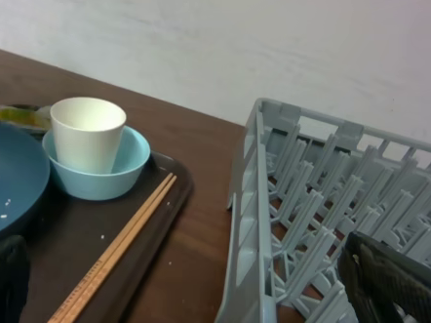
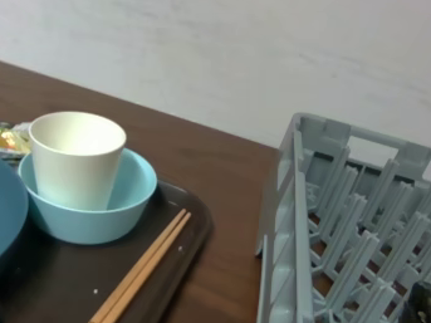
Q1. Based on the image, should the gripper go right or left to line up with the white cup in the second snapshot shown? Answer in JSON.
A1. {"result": "left"}

